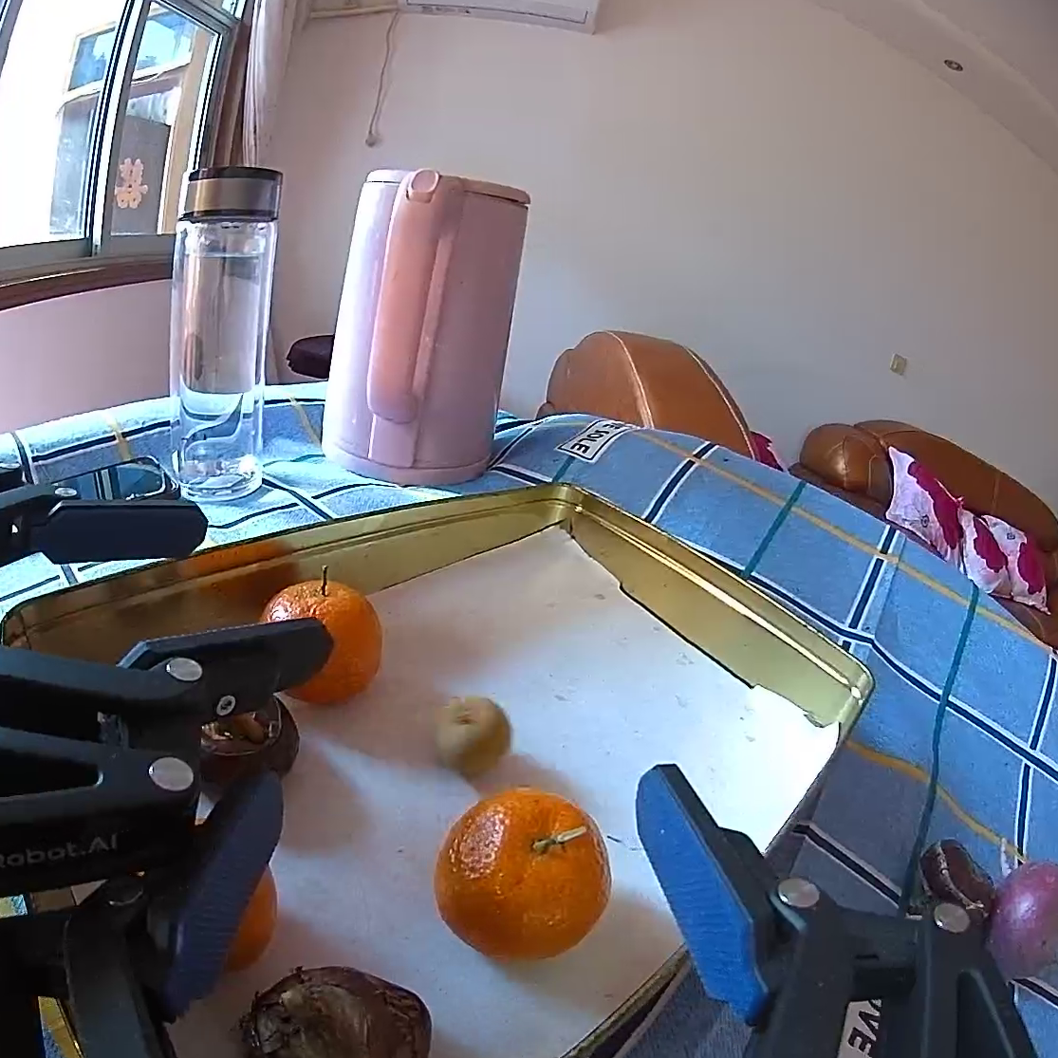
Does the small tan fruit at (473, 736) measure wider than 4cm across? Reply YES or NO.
NO
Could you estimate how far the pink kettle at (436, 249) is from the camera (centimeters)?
28.1cm
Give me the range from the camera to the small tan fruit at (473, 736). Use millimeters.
188mm
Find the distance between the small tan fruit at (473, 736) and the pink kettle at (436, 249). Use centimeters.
26.4cm
